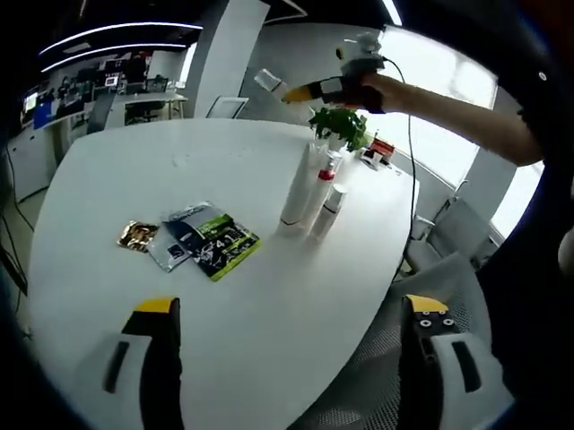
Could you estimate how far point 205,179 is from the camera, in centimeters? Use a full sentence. Point 205,179 is at a depth of 43.7 cm.
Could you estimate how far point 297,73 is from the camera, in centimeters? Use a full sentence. Point 297,73 is at a depth of 247.4 cm.
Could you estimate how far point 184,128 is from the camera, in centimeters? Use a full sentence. Point 184,128 is at a depth of 72.8 cm.
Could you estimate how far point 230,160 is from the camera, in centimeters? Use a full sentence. Point 230,160 is at a depth of 56.6 cm.
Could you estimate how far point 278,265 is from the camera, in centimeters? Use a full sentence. Point 278,265 is at a depth of 30.2 cm.
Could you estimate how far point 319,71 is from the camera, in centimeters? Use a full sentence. Point 319,71 is at a depth of 226.6 cm.
